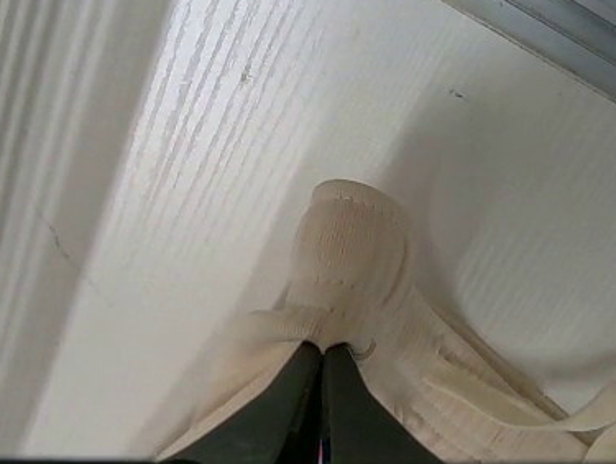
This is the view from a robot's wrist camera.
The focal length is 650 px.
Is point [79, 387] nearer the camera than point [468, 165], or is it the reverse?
point [468, 165]
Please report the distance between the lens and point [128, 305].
~26 centimetres
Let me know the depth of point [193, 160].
~23 centimetres
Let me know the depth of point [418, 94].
~21 centimetres
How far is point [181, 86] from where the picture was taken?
~22 centimetres
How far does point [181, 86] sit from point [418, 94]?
~8 centimetres
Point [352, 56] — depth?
~21 centimetres
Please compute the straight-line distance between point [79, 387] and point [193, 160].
~12 centimetres
